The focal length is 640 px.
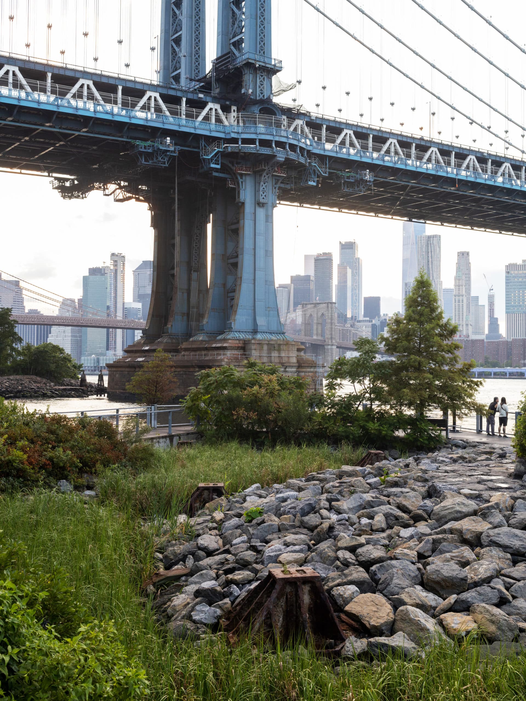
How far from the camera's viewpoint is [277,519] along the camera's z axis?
10203mm

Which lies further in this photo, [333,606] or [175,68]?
[175,68]

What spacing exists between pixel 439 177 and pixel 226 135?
82.6ft

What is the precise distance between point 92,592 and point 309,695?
2.95 meters

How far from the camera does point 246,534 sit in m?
9.64

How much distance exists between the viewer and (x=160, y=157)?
41.5m

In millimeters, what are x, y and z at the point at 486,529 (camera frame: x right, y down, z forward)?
(2993, 2400, 8562)

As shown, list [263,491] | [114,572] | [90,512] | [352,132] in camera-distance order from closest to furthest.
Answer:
1. [114,572]
2. [90,512]
3. [263,491]
4. [352,132]

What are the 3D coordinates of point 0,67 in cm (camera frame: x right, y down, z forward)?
(-1539, -1659, 3759)

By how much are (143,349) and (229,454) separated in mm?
34308

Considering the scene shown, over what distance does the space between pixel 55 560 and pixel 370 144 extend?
4976 centimetres

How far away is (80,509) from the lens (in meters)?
9.75

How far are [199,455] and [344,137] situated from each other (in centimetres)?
4529

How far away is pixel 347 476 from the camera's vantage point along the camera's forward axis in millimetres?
13414

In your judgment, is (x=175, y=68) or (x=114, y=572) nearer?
(x=114, y=572)

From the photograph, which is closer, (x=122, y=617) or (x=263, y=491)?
(x=122, y=617)

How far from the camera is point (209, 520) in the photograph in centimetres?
1053

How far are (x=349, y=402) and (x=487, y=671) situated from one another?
1500 centimetres

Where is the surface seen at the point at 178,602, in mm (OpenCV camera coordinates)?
(-972, 2890, 7344)

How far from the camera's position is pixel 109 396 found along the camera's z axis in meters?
51.9

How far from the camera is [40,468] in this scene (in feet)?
41.1

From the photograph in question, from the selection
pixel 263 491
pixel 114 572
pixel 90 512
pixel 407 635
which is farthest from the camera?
pixel 263 491

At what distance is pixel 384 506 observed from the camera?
33.6 feet
